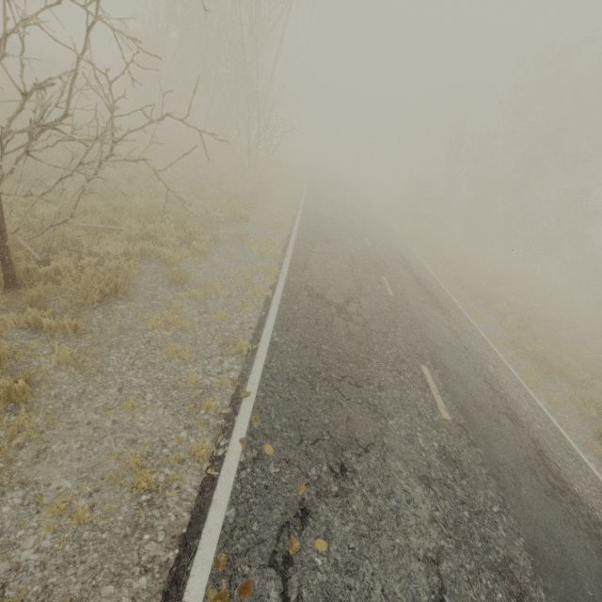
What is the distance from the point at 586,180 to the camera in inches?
1152

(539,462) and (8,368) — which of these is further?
(539,462)

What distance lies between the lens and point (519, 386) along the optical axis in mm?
8117

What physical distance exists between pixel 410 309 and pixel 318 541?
24.5 ft

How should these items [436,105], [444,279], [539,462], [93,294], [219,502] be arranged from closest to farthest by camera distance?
[219,502], [93,294], [539,462], [444,279], [436,105]

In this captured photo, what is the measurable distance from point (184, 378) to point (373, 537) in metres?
3.19

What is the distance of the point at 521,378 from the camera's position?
29.3 ft

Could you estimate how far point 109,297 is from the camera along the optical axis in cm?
540

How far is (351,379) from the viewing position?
18.3 ft

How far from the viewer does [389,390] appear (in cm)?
568

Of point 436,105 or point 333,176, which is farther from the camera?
point 436,105

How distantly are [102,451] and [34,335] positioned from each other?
7.03 feet

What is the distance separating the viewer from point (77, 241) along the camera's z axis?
20.4ft

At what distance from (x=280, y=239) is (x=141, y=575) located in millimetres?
9574

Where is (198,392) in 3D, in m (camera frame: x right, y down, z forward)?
(-1.46, 1.30, 4.26)

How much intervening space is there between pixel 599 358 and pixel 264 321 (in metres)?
15.5

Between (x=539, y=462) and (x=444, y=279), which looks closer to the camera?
(x=539, y=462)

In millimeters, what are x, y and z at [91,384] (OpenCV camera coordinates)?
(-2735, 1088, 3934)

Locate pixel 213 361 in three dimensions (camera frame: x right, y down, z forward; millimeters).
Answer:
(-1457, 1016, 5039)

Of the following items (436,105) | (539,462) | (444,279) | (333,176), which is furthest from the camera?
(436,105)

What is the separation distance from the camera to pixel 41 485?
2.90 meters
